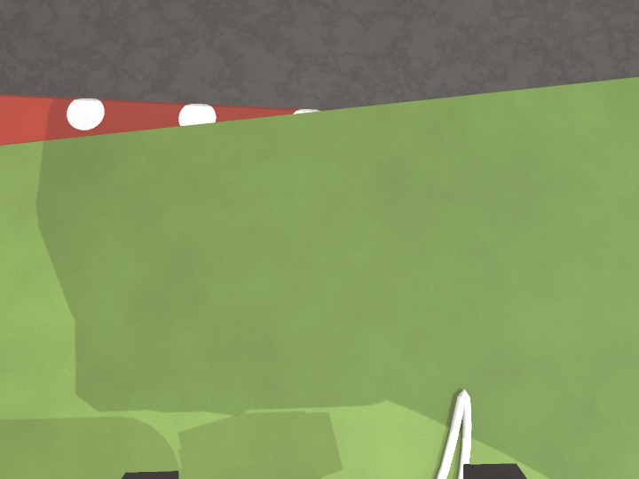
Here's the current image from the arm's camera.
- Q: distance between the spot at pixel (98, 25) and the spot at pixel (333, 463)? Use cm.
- 133.9 cm.
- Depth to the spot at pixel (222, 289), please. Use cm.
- 21.6 cm.
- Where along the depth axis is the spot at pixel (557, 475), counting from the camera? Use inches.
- 8.0 in.
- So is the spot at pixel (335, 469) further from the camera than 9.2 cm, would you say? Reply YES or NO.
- YES.
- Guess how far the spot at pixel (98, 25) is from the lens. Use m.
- 1.270 m.
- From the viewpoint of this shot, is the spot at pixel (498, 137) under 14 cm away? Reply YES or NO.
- NO.
